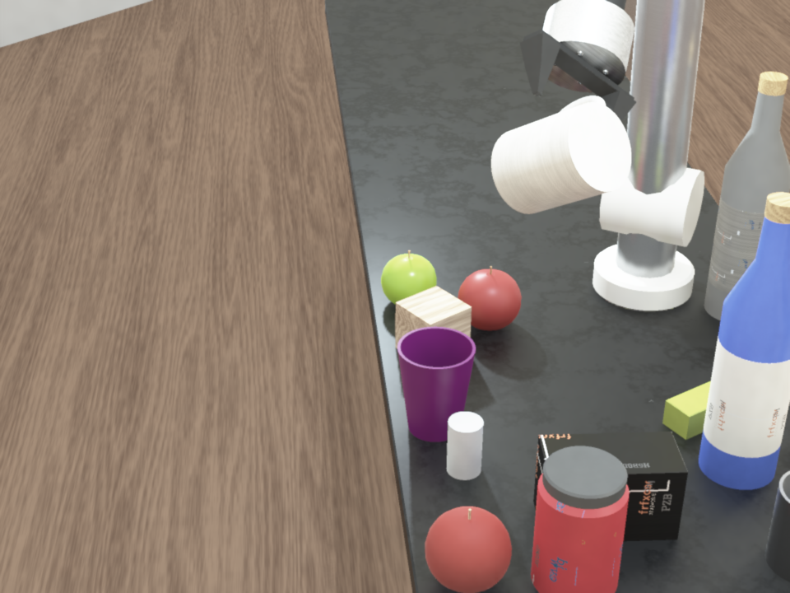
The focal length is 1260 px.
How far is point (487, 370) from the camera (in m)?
1.430
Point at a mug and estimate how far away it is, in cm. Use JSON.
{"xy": [562, 157], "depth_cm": 106.0}
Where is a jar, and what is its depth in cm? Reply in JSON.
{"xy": [579, 522], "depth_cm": 104.9}
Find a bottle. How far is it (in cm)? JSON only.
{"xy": [752, 364], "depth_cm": 117.6}
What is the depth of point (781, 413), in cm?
121.1
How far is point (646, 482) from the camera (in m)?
1.146
